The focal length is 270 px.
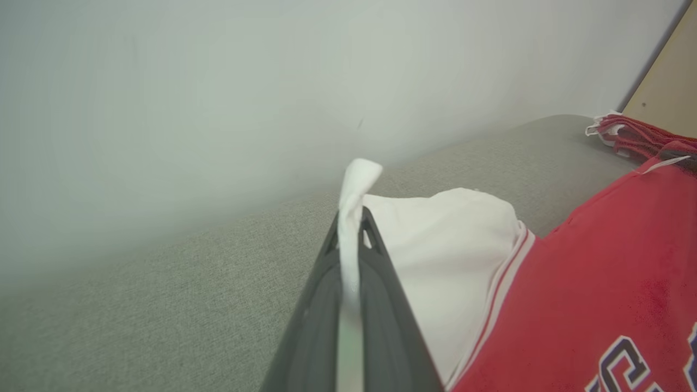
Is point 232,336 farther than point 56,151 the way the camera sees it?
No

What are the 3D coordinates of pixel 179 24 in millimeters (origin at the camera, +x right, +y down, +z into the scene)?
(-172, -185, 258)

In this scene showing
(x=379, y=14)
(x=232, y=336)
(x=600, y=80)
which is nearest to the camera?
(x=232, y=336)

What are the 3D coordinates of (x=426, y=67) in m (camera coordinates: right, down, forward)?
(0.127, -0.231, 0.434)

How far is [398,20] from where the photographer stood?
36.6cm

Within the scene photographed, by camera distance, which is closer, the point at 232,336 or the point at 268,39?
the point at 232,336

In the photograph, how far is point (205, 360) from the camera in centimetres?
16.5

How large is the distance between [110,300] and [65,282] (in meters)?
0.058

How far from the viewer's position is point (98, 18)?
22.5cm

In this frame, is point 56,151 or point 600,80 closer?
point 56,151

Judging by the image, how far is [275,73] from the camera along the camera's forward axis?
328 millimetres

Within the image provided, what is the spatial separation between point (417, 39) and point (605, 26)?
0.589 m

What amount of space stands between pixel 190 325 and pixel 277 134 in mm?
269

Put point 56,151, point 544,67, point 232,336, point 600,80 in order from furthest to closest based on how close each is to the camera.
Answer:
point 600,80, point 544,67, point 56,151, point 232,336

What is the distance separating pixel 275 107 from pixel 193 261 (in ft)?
0.731

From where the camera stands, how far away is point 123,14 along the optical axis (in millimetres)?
233

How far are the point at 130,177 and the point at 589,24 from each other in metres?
0.942

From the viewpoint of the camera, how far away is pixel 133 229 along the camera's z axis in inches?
13.69

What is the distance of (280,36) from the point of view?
0.309 m

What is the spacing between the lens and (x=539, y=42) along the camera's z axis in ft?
1.741

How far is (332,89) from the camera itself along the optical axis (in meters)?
0.377

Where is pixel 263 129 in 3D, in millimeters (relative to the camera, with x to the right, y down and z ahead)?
(-119, -106, 362)

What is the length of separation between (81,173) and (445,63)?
21.12 inches
